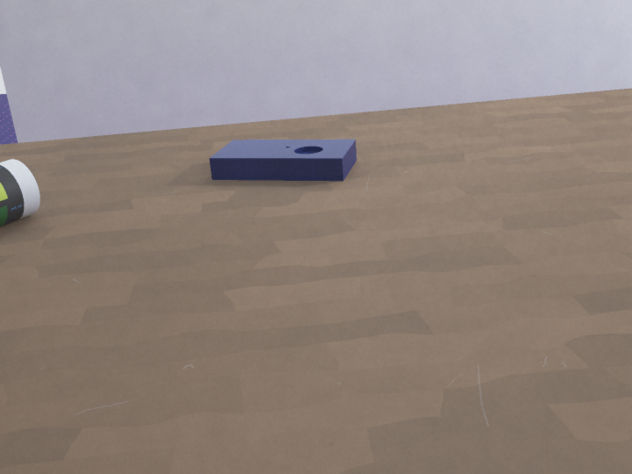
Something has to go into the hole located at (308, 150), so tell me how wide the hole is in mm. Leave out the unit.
26
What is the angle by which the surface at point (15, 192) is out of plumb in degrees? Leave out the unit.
12
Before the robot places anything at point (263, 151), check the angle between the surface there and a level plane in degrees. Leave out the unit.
0
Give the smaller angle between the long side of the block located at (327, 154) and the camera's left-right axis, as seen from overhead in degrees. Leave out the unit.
14
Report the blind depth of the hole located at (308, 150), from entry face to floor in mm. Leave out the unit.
5
